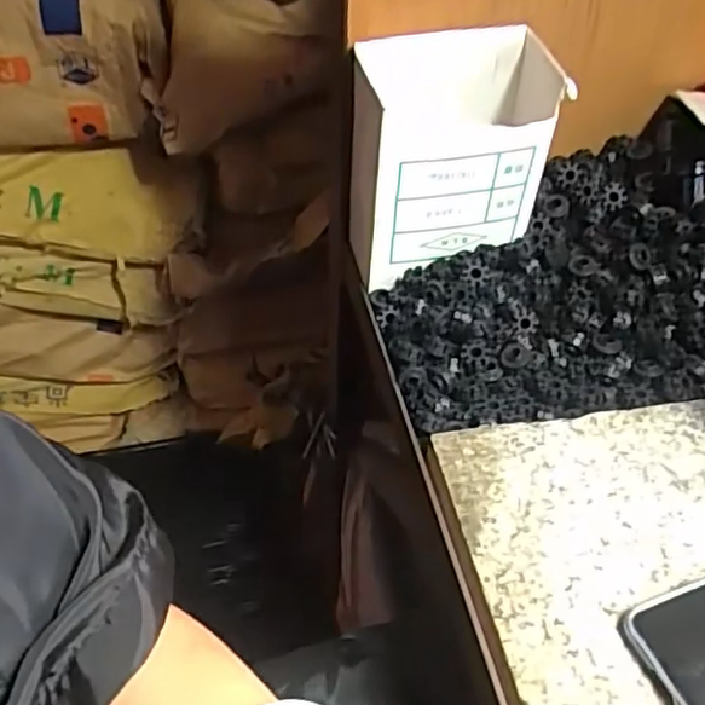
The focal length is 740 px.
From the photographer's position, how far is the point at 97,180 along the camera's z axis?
100.9 cm

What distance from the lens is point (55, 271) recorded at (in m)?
1.095

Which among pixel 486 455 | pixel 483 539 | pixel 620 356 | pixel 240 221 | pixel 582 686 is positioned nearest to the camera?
pixel 582 686

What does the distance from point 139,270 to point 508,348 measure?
2.391ft

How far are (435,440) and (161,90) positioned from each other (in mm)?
638

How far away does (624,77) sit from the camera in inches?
22.63

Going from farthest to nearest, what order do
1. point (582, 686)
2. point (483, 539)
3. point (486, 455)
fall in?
point (486, 455) > point (483, 539) > point (582, 686)

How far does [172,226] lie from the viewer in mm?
1040

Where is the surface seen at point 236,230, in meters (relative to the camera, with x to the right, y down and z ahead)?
(-0.176, -0.180, 1.121)

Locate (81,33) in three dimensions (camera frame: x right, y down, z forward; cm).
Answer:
(-30.6, -35.6, 84.9)

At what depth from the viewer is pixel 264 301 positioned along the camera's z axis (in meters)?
1.177

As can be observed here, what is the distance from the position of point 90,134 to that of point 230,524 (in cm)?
60.8

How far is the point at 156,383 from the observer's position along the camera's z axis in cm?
133.7

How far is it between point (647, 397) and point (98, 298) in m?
0.874

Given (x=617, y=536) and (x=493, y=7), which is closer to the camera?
(x=617, y=536)

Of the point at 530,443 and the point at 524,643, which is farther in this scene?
the point at 530,443

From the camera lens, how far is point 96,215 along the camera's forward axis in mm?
1025

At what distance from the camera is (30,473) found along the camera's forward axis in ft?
0.909

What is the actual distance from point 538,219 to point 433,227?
0.277 feet

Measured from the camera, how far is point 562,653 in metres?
0.350

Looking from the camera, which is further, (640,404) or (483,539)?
(640,404)

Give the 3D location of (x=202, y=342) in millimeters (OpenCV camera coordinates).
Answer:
(-252, -14, 1226)

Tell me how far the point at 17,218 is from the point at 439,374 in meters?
0.764
